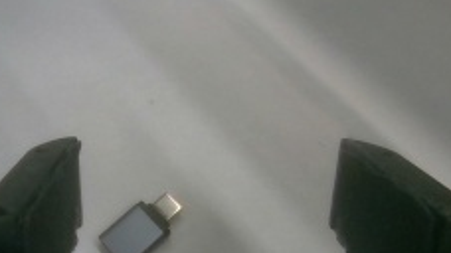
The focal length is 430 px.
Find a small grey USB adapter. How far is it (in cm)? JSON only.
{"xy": [137, 232], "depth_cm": 13.5}
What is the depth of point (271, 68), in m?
0.171
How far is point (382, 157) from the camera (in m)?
0.088
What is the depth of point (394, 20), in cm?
18.1
